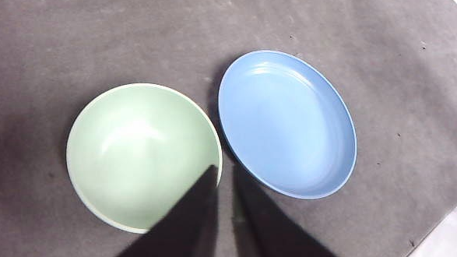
To bring the tool in line with the blue plate located at (286, 121), nudge it right.
The lateral offset of the green bowl located at (143, 142) from the gripper fingertips is 8.8 cm left.
The blue plate located at (286, 121) lies ahead of the gripper tips, along the gripper axis, by 31.5 cm.
In the gripper's forward direction, the gap from the tips to the green bowl located at (143, 142) measures 22.6 cm.
